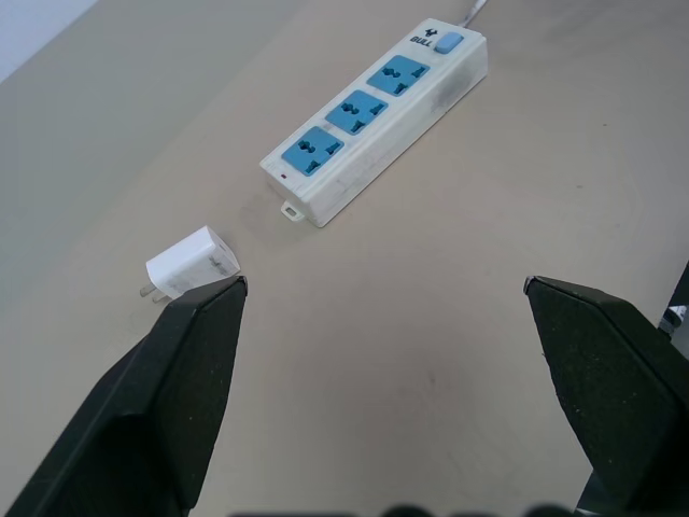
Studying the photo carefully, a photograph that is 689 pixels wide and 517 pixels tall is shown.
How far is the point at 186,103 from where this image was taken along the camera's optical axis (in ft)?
1.266

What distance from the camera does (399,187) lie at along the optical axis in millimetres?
272

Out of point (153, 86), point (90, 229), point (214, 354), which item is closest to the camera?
point (214, 354)

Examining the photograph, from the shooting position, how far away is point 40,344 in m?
0.296

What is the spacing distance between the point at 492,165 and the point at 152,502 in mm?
249

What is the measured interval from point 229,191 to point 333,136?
0.097 m

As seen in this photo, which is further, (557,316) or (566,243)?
(566,243)

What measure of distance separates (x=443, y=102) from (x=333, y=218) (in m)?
0.106

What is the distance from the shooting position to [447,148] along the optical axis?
0.902 feet

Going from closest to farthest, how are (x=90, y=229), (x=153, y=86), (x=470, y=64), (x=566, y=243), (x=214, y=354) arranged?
(x=214, y=354), (x=566, y=243), (x=470, y=64), (x=90, y=229), (x=153, y=86)

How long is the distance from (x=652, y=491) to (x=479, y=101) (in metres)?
0.268

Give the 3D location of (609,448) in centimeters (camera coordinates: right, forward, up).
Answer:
(4.6, 7.2, -3.2)

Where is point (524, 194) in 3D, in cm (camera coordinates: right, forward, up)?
(10.4, 24.4, 3.8)

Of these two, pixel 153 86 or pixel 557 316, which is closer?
pixel 557 316

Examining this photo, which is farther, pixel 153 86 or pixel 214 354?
pixel 153 86

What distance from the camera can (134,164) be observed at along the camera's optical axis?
14.39 inches

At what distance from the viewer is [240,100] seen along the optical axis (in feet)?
1.194

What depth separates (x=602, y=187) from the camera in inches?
9.10

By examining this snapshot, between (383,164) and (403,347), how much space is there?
121mm

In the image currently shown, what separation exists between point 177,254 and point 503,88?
0.781 feet

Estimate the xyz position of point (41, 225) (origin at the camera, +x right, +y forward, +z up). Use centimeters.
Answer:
(-26.1, 36.1, 3.1)

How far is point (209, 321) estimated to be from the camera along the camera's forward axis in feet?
0.255

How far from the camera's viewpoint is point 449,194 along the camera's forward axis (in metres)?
0.259
